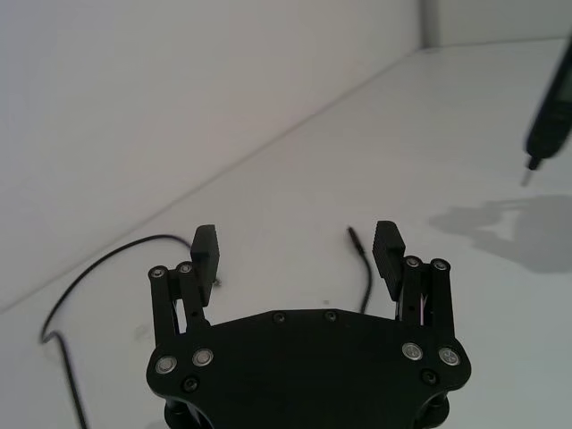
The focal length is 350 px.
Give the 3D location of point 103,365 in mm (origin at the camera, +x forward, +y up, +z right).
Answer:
(335, -144, -175)

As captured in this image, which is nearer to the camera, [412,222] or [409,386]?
[409,386]

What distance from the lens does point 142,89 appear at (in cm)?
45.1

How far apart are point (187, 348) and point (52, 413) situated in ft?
0.942

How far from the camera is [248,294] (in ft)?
1.184

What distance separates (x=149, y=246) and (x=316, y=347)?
1.402ft

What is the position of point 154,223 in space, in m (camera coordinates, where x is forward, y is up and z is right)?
(0.521, -0.012, -0.195)

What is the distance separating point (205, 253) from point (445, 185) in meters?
0.320

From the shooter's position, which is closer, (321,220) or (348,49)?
(321,220)

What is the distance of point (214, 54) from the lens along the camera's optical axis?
1.671ft

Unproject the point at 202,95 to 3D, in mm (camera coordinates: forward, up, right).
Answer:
(513, 176, -121)

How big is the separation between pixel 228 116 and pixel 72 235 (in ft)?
0.922

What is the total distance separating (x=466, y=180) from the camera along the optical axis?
383 mm

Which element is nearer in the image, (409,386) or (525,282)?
(409,386)

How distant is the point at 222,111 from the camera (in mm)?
545

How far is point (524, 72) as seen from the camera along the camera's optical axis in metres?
0.569

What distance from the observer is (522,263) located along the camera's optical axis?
28.3 cm

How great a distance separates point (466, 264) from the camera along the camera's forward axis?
0.301 metres

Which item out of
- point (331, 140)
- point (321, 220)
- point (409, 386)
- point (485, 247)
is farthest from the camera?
point (331, 140)

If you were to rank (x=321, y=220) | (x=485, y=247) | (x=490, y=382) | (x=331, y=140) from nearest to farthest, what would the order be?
1. (x=490, y=382)
2. (x=485, y=247)
3. (x=321, y=220)
4. (x=331, y=140)

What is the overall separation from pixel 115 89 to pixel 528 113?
52.9cm

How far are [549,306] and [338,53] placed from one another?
1.914ft

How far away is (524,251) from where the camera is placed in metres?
0.291
